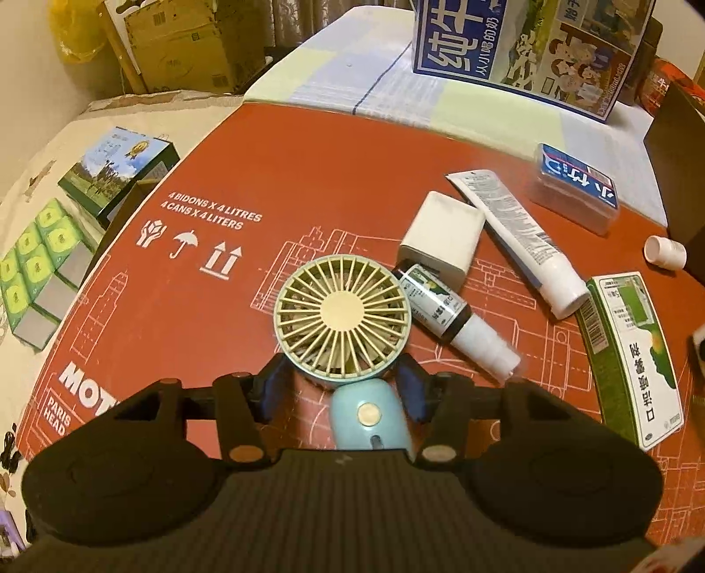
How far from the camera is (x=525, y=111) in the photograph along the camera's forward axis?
29.6 centimetres

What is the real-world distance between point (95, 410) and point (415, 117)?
35.1 centimetres

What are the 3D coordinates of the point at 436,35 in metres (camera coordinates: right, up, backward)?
(0.103, 0.270, -0.279)

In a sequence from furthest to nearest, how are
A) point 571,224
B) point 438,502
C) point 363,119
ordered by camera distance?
point 363,119 > point 571,224 > point 438,502

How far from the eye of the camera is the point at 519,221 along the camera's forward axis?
0.204 m

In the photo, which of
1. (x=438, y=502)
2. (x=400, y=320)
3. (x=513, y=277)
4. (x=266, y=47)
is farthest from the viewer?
(x=266, y=47)

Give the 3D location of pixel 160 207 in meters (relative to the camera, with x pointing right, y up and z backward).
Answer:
(-0.148, 0.058, -0.232)

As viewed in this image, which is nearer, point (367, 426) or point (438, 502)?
point (438, 502)

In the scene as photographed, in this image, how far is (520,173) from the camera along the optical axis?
24.6 centimetres

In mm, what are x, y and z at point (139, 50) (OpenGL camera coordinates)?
(-716, 802, -769)

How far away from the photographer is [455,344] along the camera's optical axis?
15.9 centimetres

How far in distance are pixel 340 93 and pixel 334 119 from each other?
0.165 ft

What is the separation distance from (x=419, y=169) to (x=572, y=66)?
26.6 centimetres

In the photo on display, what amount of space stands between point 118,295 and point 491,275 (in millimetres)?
252

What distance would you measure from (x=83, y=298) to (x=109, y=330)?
0.045 m

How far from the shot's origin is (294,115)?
0.952 ft

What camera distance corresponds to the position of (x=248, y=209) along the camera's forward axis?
0.227 metres

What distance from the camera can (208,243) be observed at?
211 mm

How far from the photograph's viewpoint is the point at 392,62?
343 mm

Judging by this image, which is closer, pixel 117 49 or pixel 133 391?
pixel 133 391

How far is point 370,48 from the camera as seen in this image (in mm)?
367

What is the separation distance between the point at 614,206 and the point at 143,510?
309mm

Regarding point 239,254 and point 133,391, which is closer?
point 133,391
